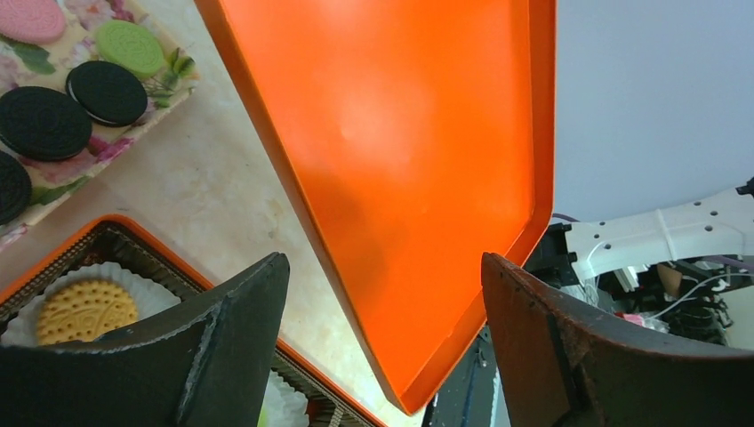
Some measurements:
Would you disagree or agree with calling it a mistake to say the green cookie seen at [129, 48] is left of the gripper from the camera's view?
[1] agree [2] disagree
2

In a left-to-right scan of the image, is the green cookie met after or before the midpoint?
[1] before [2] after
1

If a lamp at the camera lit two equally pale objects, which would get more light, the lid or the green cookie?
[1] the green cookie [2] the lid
2

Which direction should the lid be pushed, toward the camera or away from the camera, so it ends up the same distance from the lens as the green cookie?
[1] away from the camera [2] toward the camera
1

